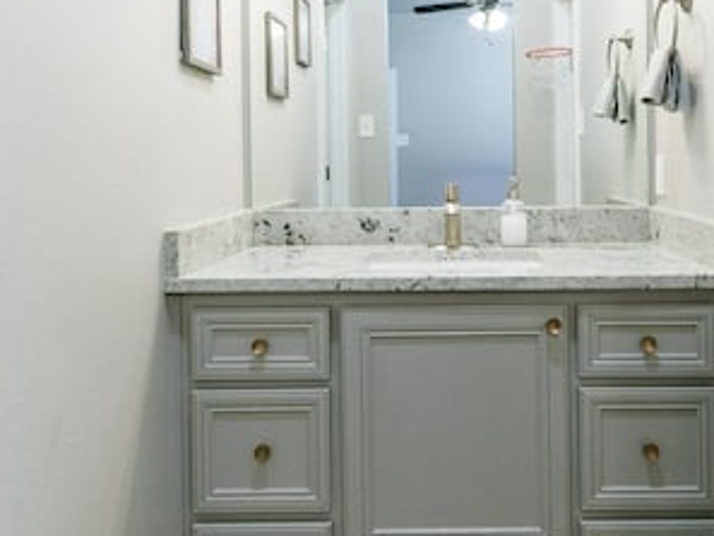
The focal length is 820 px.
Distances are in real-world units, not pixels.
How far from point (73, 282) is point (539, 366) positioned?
3.02 ft

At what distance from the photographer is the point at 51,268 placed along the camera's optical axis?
1195 mm

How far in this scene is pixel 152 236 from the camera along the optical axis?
1620 mm

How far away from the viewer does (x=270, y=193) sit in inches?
89.2

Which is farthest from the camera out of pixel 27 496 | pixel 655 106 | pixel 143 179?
pixel 655 106

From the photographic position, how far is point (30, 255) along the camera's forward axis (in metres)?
1.13

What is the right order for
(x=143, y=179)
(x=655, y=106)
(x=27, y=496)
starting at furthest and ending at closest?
(x=655, y=106), (x=143, y=179), (x=27, y=496)

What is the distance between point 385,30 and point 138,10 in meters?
0.92

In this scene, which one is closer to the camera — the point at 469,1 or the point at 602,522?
the point at 602,522

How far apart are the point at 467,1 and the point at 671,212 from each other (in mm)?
808

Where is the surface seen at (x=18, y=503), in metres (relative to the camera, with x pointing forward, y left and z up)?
(1.13, 0.43, -0.29)

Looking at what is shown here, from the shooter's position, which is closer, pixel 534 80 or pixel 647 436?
pixel 647 436

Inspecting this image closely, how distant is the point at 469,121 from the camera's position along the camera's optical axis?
2242 millimetres

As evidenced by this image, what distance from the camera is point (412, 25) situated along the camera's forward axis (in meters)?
2.24

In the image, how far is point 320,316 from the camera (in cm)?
172

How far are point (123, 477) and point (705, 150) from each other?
133 cm

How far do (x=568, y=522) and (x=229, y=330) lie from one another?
2.64 ft

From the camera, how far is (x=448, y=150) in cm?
225

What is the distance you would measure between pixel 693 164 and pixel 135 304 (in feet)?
4.05

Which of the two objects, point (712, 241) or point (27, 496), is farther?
point (712, 241)

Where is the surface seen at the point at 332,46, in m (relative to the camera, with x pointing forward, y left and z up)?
(2.27, 0.07, 0.62)

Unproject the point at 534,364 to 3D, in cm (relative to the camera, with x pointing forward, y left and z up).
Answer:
(170, -37, -20)

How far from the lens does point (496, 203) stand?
7.35 ft
